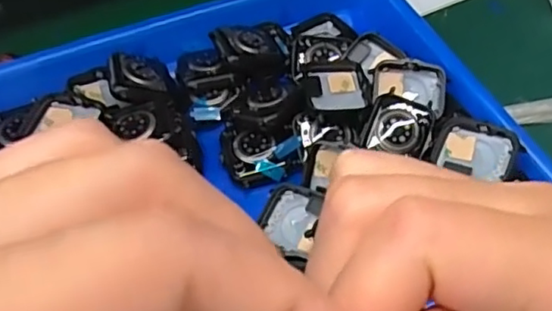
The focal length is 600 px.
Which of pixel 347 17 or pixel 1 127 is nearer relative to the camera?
pixel 1 127

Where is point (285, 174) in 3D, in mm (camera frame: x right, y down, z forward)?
(6, 11, 337)

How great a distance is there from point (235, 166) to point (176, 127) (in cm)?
3.9

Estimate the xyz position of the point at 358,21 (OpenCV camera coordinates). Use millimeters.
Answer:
(59, -95, 422)

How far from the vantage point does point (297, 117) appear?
1.129 ft

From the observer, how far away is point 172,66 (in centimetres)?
38.9

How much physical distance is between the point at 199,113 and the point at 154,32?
6.8cm

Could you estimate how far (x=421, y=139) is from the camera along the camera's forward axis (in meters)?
0.324

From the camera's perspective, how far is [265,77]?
0.383 meters

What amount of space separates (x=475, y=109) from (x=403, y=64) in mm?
50

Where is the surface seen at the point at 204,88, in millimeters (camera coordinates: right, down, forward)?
(-42, -40, 367)

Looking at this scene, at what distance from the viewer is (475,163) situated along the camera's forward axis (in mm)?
318

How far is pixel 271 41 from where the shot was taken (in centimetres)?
39.8

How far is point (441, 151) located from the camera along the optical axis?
1.063ft

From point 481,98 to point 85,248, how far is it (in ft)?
1.020

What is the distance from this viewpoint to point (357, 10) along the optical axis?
1.384ft

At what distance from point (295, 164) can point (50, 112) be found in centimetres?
13.9

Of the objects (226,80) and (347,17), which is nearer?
(226,80)

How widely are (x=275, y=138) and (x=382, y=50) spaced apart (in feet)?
0.301

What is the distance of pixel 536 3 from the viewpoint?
0.441 metres
